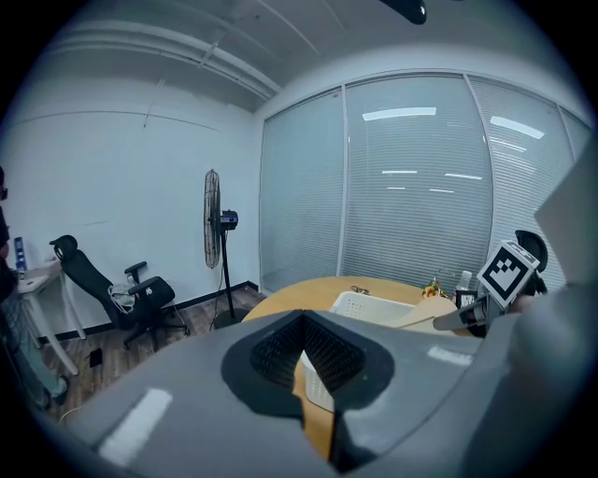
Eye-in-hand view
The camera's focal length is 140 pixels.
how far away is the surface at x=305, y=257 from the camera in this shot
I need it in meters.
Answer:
It's 1.339 meters away.
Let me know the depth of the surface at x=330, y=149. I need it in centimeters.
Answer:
Depth: 104.6 centimeters.
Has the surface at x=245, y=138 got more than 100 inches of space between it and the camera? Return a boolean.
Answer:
False
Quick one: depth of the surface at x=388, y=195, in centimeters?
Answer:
Somewhere near 85.8 centimeters.
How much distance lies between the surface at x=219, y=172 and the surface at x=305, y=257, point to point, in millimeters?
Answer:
Estimated: 1352 millimeters.
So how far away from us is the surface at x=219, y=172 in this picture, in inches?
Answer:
About 54.6 inches.
